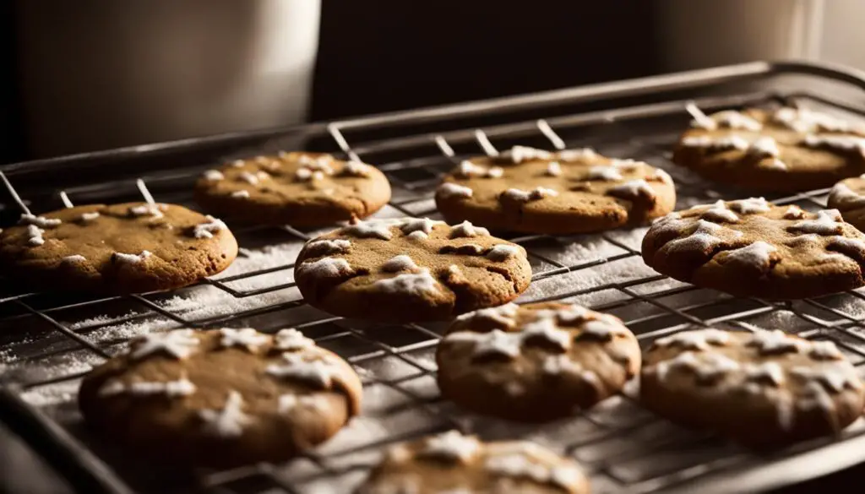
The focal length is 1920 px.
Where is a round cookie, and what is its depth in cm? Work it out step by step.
Location: (221, 395)
Endpoints: (78, 400), (359, 393)
Size in the image = √((359 - 78)² + (400 - 393)²) = 281 px
Real size ≈ 7.4 cm
Distance from the camera = focal length × real size / size in the image = 1920 × 7.4 / 281 = 50.6 cm
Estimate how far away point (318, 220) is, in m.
0.66
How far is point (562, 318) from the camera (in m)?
0.55
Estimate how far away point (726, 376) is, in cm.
51.6
